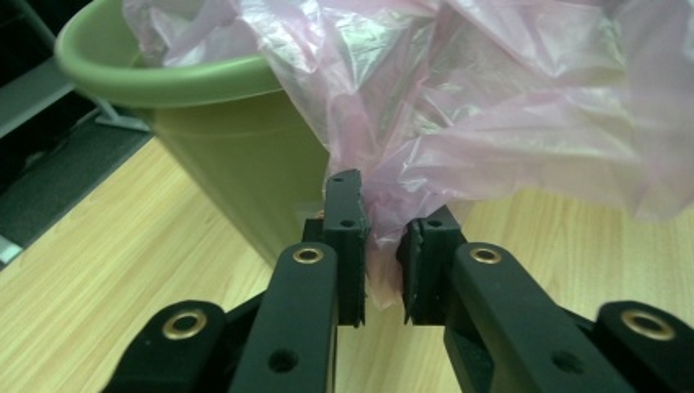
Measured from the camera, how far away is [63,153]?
5.816ft

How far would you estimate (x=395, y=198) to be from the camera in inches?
3.57

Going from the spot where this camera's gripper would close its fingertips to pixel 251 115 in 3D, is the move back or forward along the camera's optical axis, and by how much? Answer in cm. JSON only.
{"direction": "forward", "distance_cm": 2.4}

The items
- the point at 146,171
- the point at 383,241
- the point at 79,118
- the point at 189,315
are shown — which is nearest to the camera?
the point at 189,315

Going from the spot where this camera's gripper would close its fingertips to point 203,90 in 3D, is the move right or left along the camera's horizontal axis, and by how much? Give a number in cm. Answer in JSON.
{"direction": "left", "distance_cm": 5.6}

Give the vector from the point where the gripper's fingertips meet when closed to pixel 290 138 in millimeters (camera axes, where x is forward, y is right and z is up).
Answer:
(41, -34, 27)

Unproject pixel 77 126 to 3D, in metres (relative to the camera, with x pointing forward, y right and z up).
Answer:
(1.914, -1.464, 0.380)

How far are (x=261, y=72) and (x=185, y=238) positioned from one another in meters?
0.276

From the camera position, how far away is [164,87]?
12.3 cm

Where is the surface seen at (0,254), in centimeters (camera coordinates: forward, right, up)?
(130.9, -128.3, -21.4)

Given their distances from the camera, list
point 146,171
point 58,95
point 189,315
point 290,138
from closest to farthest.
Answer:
point 189,315 < point 290,138 < point 146,171 < point 58,95

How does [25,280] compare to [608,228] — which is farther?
[25,280]

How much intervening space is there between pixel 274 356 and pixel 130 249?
35.3 centimetres

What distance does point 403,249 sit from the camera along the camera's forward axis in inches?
3.49

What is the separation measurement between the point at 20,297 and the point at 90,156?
1.694 metres

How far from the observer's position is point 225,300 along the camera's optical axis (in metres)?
0.283

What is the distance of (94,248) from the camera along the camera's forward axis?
13.82 inches

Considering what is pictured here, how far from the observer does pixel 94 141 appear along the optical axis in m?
1.789

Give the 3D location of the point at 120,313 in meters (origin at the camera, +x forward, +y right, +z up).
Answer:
(0.293, -0.189, -0.097)

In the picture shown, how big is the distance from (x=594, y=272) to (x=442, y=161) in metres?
0.221

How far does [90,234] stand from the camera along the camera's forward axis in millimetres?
366

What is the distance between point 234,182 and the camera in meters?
0.170

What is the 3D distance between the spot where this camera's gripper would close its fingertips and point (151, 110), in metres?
0.100

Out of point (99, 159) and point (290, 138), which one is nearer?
point (290, 138)

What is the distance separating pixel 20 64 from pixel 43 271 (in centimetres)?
182.8

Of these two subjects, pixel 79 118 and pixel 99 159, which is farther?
pixel 79 118

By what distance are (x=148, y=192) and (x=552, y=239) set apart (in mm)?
399
